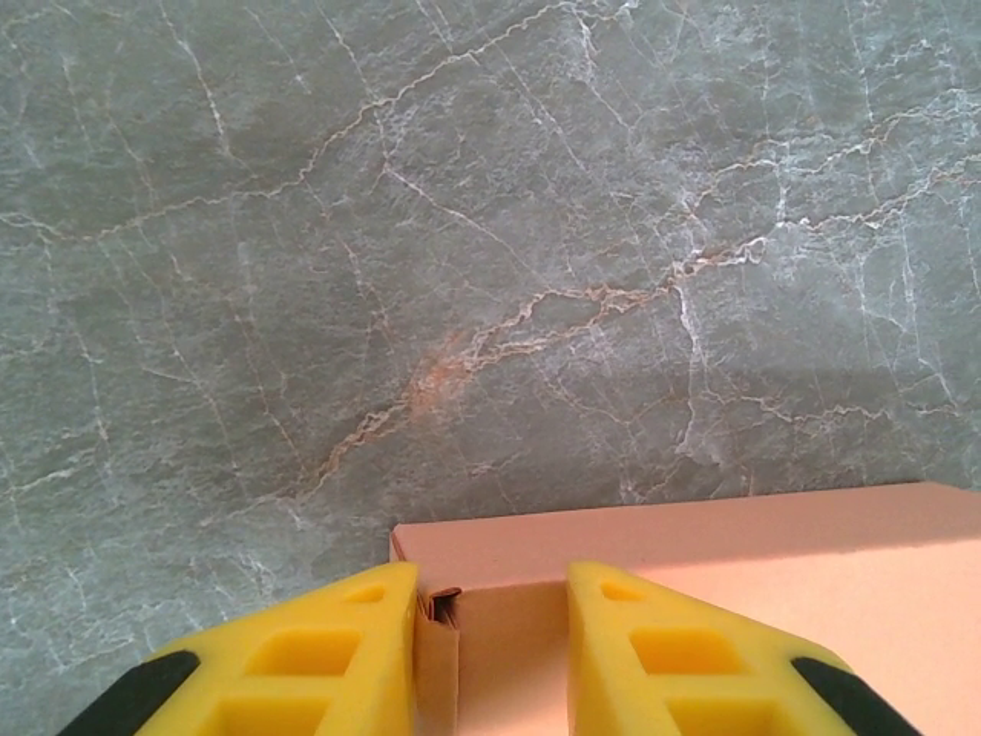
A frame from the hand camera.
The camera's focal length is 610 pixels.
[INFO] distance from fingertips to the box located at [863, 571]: 69 mm
